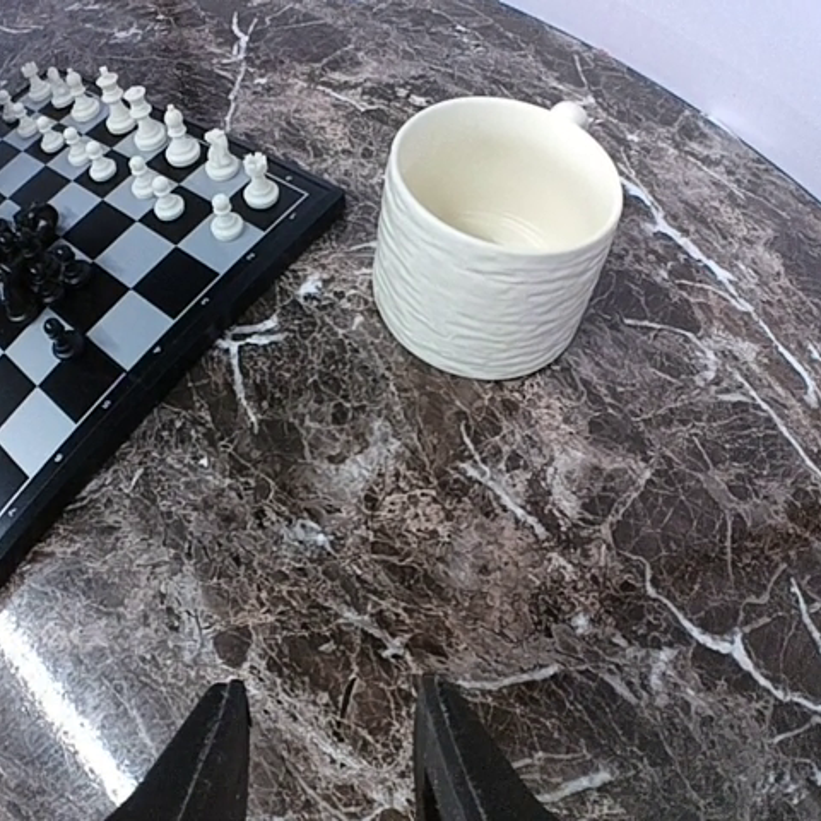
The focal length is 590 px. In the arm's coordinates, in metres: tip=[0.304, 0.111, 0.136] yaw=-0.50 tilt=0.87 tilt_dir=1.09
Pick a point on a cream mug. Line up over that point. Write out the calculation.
Cream mug: at (503, 197)
Where the gripper would land: (340, 683)
Error right in the picture: about 0.077 m
Error up in the picture: about 0.201 m
Picture right, in the arm's axes = (cos(yaw), sin(yaw)) = (cos(-0.50), sin(-0.50)) = (0.878, -0.479)
Picture up, in the arm's axes = (-sin(yaw), cos(yaw)) = (0.479, 0.878)
Move = error right * picture right + error up * picture up = 0.077 * (0.878, -0.479) + 0.201 * (0.479, 0.878) = (0.164, 0.140) m
New position = tip + move = (0.304, 0.111) + (0.164, 0.140) = (0.468, 0.251) m
Length of the move = sqrt(0.164^2 + 0.140^2) = 0.216 m
Lined up to begin with (within 0.02 m)? 0.216 >= 0.02, so no
